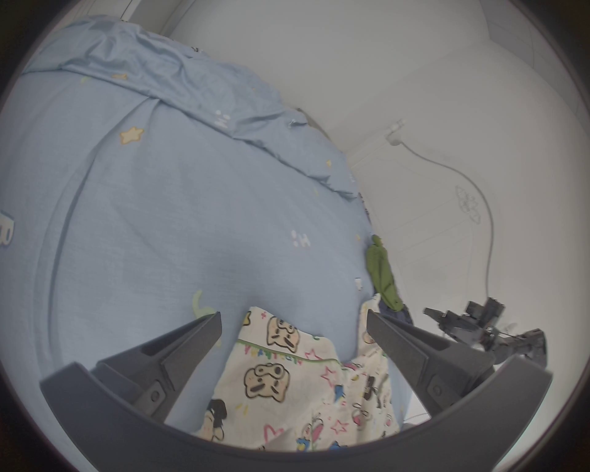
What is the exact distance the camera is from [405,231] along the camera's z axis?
0.78 m

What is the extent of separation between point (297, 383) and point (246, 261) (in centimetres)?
15.0

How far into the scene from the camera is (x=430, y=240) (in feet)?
2.24

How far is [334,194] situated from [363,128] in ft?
3.30

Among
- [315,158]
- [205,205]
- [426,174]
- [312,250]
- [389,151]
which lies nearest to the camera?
[205,205]

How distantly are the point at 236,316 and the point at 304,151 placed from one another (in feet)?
1.43

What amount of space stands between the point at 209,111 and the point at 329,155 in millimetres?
421

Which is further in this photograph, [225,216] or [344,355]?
[344,355]

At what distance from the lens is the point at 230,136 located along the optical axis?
269mm

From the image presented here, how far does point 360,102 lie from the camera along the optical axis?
114.2 cm

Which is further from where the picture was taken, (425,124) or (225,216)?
(425,124)

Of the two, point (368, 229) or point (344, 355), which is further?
point (368, 229)

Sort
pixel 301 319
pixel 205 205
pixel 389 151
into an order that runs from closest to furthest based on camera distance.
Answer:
pixel 205 205 → pixel 301 319 → pixel 389 151

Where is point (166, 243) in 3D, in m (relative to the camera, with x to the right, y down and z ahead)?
(-0.121, 0.007, 0.126)

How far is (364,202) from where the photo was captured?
97.6cm

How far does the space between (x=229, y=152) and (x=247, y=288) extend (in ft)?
0.75

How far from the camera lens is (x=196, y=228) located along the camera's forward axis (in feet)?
0.51

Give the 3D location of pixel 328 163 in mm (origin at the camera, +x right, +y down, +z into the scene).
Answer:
(113, -247, 508)

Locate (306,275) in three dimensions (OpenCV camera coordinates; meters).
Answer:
(0.020, 0.064, 0.257)

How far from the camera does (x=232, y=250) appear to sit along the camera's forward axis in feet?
0.59

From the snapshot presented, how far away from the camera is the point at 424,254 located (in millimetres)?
696

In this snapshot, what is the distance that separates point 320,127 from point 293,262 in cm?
153.4

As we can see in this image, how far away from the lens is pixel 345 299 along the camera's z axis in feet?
1.03
